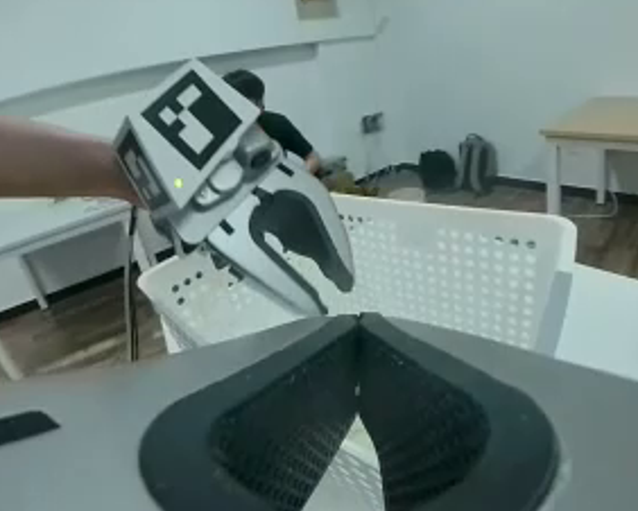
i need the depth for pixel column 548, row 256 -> 1.0 ft
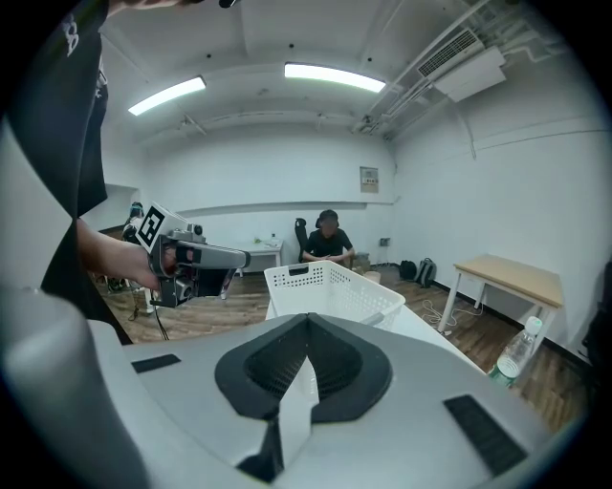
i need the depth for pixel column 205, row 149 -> 7.7 ft
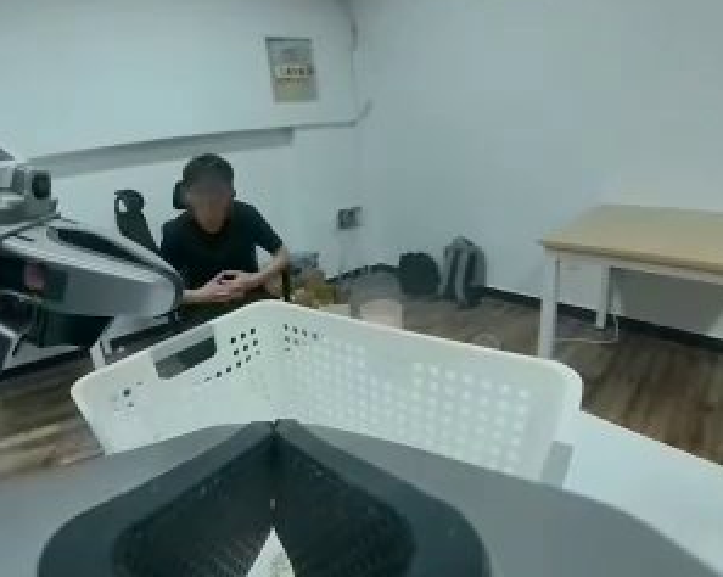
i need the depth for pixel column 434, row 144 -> 9.3 ft
